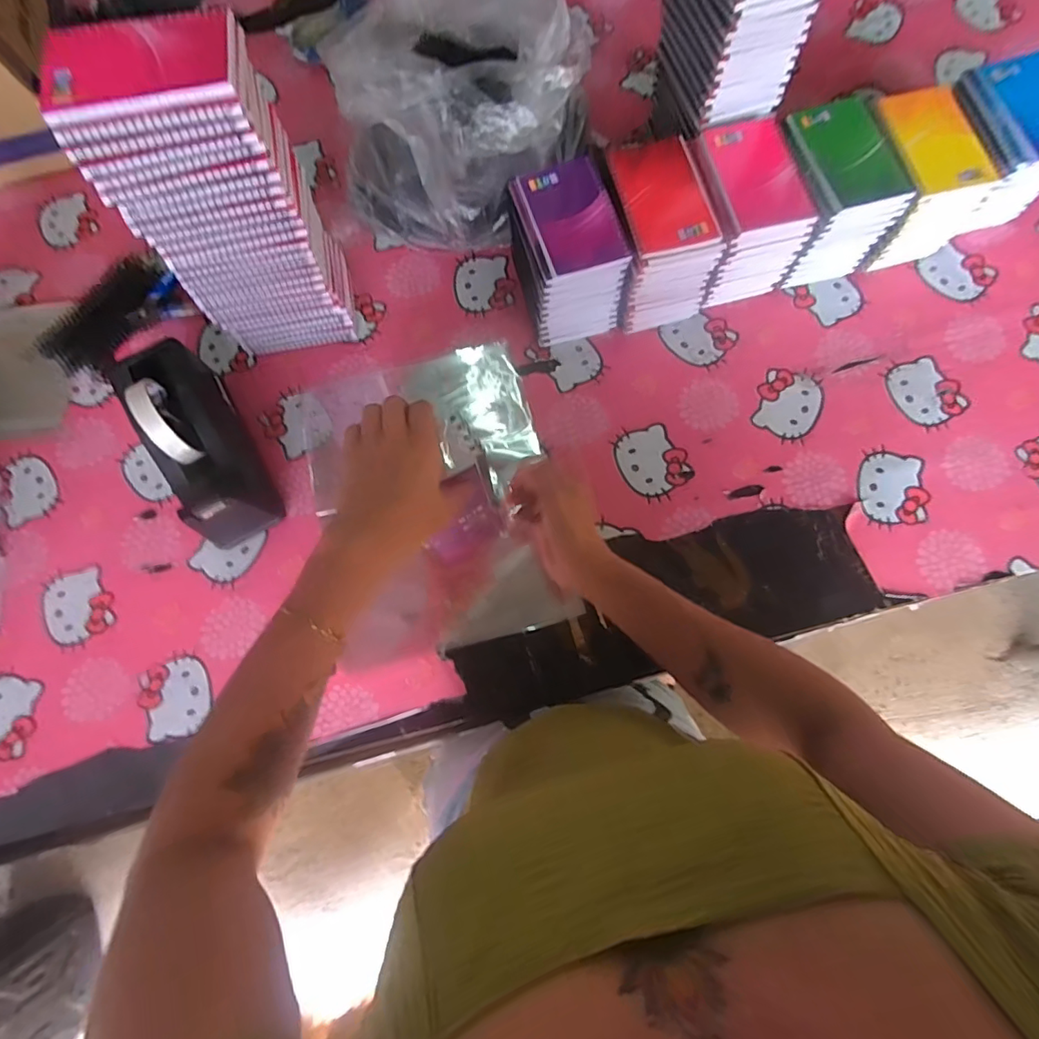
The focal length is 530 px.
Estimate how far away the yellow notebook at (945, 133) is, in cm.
54.8
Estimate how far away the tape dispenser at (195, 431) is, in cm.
54.7
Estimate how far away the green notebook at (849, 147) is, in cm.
53.7
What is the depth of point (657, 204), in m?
0.52
